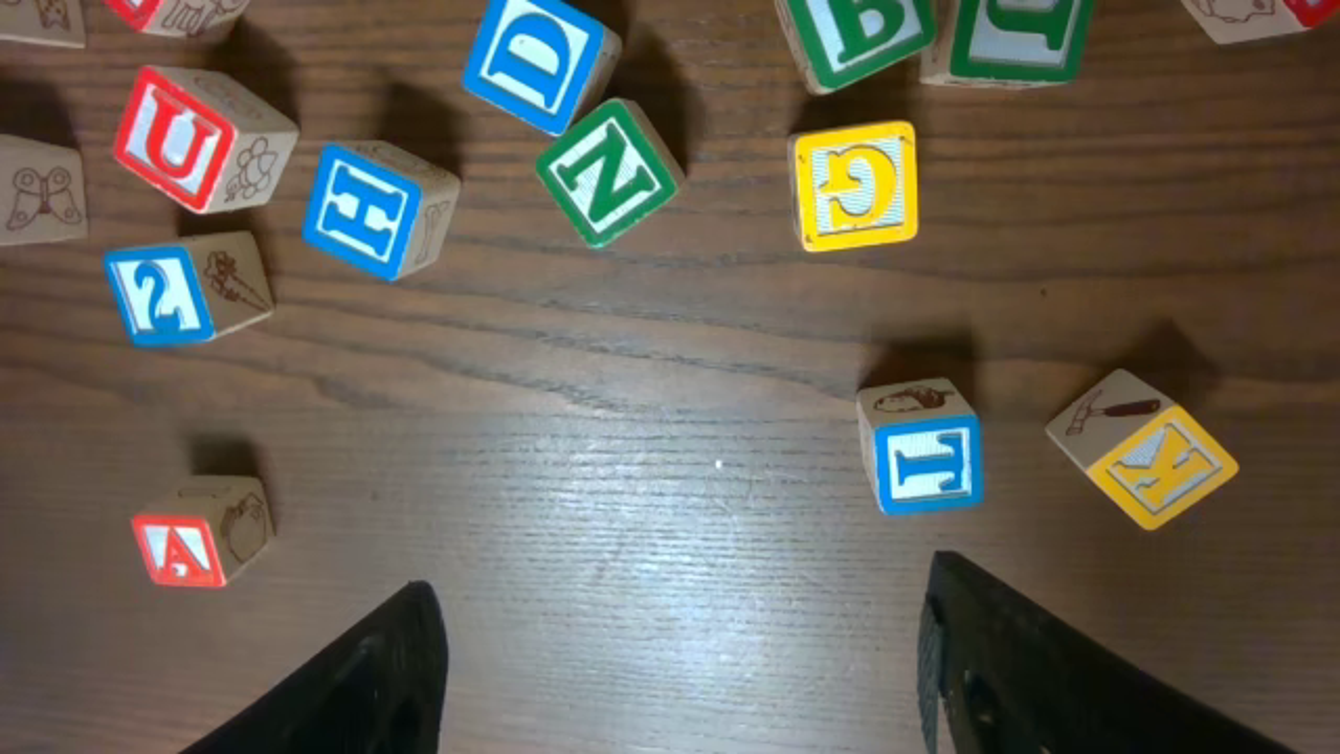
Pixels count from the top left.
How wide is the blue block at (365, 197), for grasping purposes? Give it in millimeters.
30 millimeters

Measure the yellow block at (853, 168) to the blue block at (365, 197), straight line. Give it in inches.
5.2 inches

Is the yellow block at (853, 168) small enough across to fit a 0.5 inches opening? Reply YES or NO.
NO

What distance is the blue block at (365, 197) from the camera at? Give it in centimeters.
18.9 centimeters

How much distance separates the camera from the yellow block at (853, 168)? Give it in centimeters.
17.4 centimeters

